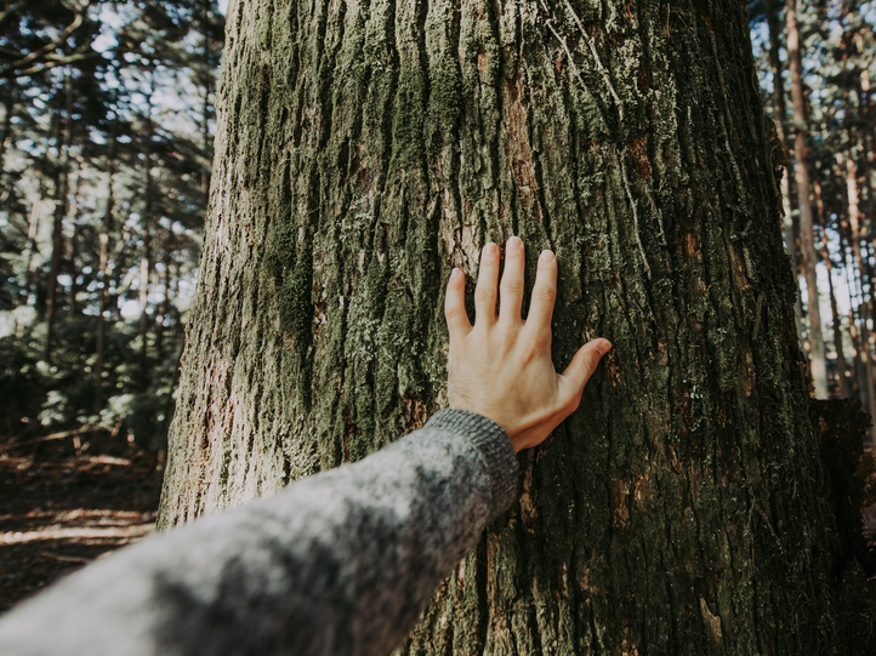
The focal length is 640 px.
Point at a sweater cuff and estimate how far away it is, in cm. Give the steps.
Pixel: (487, 448)
Edge pixels: (453, 408), (516, 498)
Apparent size = √((516 − 453)² + (498 − 408)²) = 110 px
Real size ≈ 9.0 cm
Depth = focal length × real size / apparent size = 640 × 9.0 / 110 = 52.4 cm
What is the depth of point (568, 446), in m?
0.589
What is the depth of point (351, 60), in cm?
64.7
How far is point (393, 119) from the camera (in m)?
0.630
